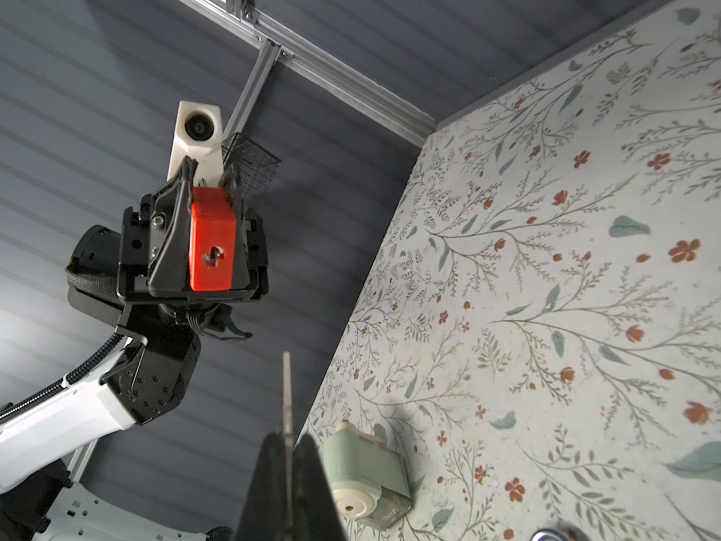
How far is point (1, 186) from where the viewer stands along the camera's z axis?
546 millimetres

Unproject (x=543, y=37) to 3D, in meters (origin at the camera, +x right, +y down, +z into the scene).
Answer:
(0.239, -0.296, 0.524)

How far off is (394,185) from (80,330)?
0.711 meters

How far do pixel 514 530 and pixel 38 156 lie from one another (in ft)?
2.806

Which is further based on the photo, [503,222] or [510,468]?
[503,222]

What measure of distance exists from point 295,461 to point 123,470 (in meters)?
0.815

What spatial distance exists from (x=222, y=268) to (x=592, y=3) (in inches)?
20.79

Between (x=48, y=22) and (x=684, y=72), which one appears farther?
(x=48, y=22)

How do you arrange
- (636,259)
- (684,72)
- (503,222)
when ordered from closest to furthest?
(636,259), (684,72), (503,222)

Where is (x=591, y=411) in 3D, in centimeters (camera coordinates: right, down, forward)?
(15.9, 9.2, 29.6)

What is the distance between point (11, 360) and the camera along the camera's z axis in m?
0.574

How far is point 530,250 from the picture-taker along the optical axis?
0.406 metres

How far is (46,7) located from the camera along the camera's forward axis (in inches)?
21.76

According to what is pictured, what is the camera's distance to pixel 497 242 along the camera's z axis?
1.493 ft

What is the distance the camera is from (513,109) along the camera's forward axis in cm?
53.8

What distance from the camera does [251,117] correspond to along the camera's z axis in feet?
2.313

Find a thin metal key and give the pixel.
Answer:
[286, 393]

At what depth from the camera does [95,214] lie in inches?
23.98
